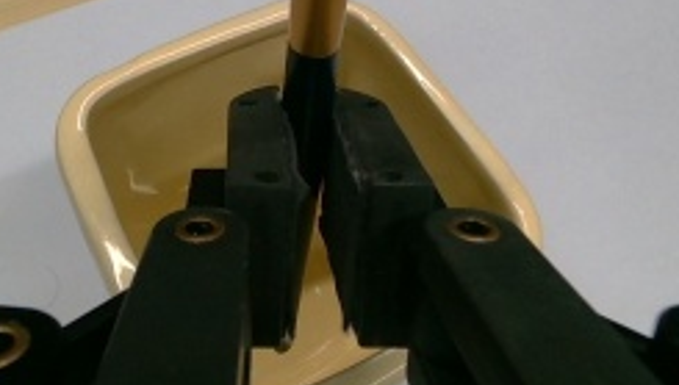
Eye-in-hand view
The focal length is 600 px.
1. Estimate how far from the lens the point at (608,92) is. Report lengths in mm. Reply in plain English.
The point at (608,92) is at a depth of 295 mm.
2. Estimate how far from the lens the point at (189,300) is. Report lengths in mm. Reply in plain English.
The camera depth at the point at (189,300) is 63 mm.
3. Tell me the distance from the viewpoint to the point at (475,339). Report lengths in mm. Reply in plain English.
From where the picture was taken, the point at (475,339) is about 65 mm away.
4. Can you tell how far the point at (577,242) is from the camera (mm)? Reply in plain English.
From where the picture was taken, the point at (577,242) is about 258 mm away.
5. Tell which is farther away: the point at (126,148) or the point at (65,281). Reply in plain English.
Of the point at (126,148) and the point at (65,281), the one with the larger depth is the point at (65,281).
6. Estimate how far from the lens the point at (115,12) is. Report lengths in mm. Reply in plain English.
The photo places the point at (115,12) at a depth of 266 mm.
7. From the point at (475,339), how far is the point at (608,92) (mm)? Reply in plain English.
Straight-line distance, the point at (475,339) to the point at (608,92): 263 mm.
